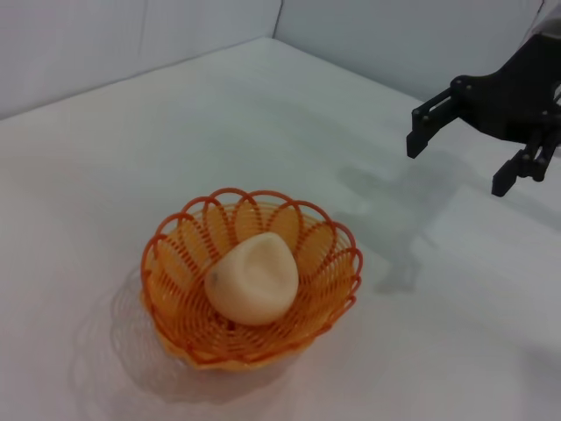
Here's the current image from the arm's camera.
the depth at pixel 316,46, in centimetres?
Somewhere near 90.2 cm.

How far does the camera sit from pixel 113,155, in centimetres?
Somewhere near 48.3 cm.

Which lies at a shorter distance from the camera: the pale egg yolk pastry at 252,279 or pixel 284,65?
The pale egg yolk pastry at 252,279, I think.

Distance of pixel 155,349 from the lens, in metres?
Approximately 0.325 m.

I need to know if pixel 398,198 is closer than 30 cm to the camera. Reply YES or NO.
NO

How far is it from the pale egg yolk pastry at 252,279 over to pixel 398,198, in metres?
About 0.279 m, straight-line.

